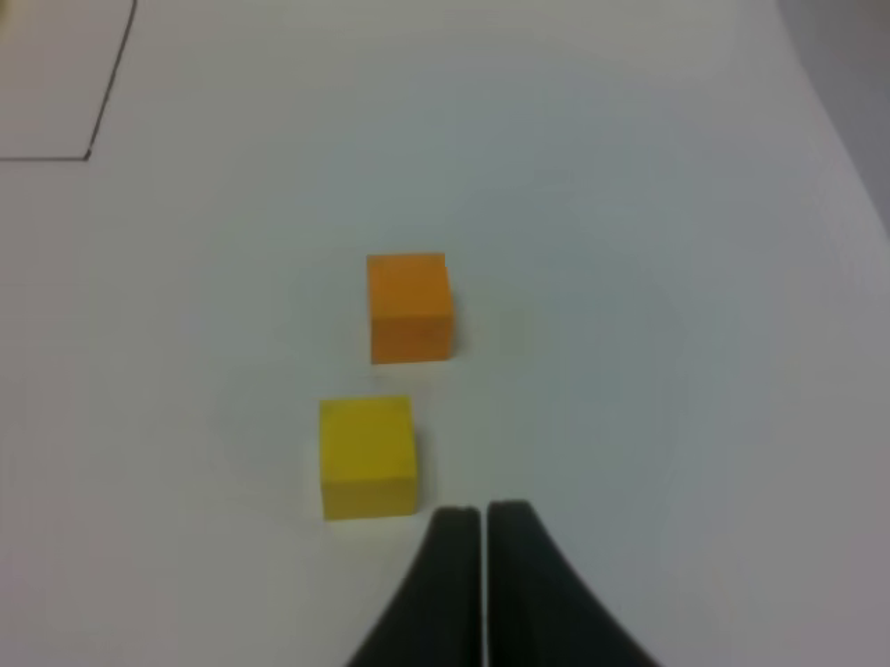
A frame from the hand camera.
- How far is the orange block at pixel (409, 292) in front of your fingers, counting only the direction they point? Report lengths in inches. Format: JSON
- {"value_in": 11.5}
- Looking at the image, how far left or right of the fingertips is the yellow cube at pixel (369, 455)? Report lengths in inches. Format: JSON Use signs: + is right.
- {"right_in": -1.2}
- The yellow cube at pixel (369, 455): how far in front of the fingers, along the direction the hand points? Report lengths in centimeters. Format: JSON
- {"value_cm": 21.2}
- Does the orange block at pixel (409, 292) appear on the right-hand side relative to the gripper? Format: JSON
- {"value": false}
